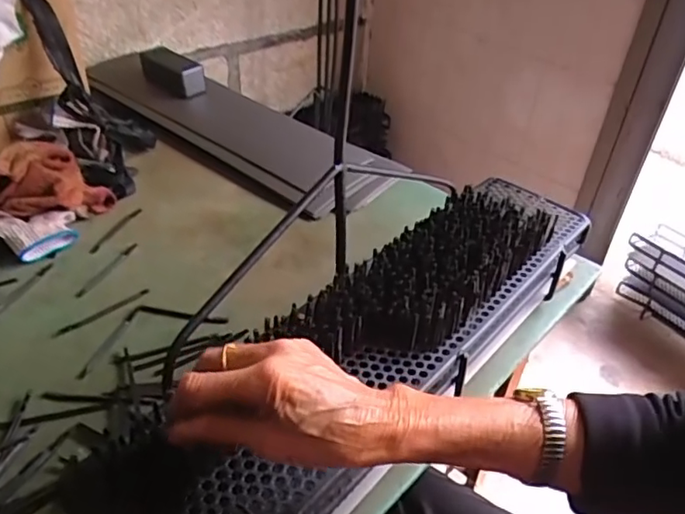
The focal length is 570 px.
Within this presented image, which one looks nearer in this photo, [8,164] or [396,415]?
[396,415]

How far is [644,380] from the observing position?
139.2 centimetres

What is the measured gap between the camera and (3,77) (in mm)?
847

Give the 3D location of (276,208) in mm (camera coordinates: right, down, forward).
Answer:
(-97, -72, 856)

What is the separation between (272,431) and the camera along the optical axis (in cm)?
33.8

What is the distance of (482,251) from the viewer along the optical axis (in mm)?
567

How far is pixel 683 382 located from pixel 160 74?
4.559ft

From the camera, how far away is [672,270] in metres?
1.406

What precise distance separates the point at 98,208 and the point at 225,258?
0.212m

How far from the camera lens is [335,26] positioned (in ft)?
5.990

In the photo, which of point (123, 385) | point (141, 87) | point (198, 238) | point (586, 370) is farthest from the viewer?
point (586, 370)

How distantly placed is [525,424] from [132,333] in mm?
440

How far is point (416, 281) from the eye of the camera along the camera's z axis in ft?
1.729

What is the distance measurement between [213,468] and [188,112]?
0.793 metres

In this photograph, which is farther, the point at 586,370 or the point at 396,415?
the point at 586,370

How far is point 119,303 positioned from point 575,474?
1.690ft

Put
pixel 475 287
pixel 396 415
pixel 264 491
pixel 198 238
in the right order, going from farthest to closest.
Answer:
pixel 198 238 > pixel 475 287 > pixel 264 491 > pixel 396 415

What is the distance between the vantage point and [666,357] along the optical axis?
1507mm

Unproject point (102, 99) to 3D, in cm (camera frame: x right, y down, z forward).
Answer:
(-44.7, -29.3, 110.2)

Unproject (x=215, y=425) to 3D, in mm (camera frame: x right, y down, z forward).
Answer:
(-74, 99, 341)

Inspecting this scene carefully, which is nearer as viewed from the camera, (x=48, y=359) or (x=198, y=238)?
(x=48, y=359)

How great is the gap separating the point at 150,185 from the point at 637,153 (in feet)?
3.844

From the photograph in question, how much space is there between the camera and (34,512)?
46.8 cm
